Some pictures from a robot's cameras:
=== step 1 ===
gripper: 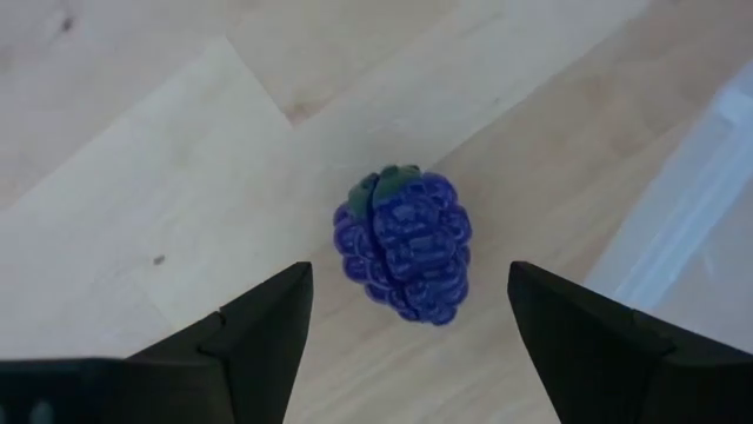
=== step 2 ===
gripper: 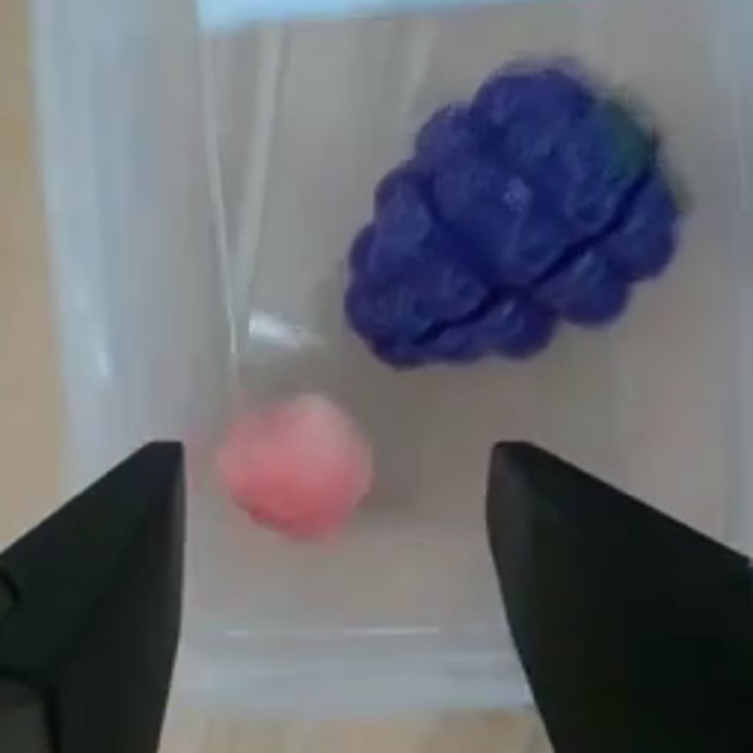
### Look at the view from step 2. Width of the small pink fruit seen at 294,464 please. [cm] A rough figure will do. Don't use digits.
three centimetres

